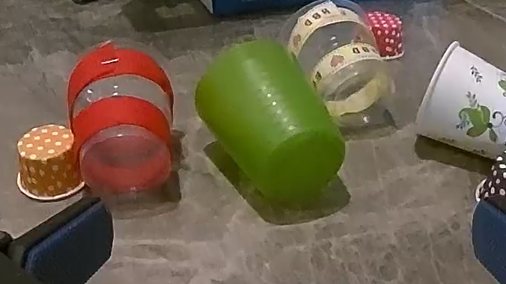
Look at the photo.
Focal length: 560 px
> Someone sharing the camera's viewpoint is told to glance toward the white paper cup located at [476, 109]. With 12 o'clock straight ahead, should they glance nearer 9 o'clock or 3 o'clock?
3 o'clock.
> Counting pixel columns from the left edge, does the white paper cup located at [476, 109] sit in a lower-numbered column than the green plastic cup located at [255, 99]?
No.
